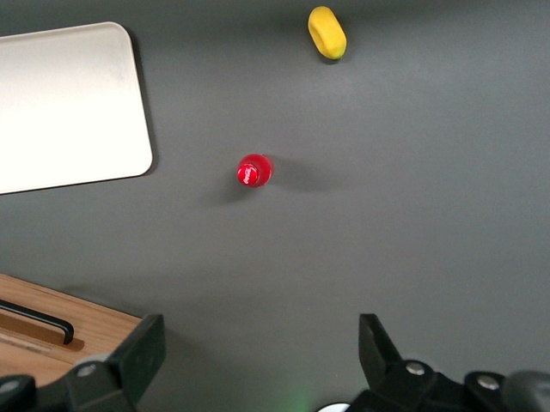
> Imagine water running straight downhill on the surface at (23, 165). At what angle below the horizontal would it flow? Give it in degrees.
1 deg
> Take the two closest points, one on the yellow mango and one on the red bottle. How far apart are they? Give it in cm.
19.3 cm
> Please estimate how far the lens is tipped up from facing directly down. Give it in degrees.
9 deg
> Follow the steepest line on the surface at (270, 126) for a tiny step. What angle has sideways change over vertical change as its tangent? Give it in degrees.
90 deg
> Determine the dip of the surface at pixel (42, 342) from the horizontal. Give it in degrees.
89 deg
